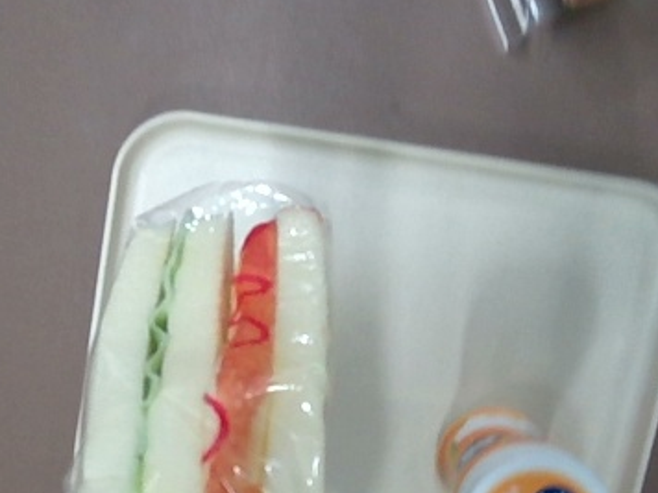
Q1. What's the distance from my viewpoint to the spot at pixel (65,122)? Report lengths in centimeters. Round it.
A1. 34 centimeters

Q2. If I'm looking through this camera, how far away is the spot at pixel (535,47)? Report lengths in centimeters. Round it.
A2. 34 centimeters

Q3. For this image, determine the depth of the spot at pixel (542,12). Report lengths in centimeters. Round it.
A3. 34 centimeters

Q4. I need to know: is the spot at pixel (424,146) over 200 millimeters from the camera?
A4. yes

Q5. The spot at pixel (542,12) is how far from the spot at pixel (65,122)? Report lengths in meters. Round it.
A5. 0.23 meters

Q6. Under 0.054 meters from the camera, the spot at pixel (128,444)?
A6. no

